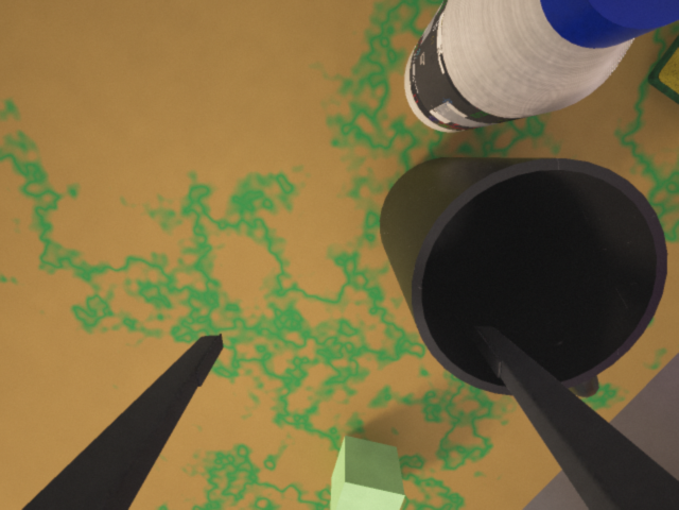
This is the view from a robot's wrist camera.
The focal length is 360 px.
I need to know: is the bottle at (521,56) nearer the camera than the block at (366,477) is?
Yep.
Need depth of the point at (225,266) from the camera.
0.214 meters.
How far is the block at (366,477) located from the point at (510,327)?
0.135 meters.
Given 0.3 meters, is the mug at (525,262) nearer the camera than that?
Yep.
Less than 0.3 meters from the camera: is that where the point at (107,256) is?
Yep.
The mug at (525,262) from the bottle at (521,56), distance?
0.108 meters.
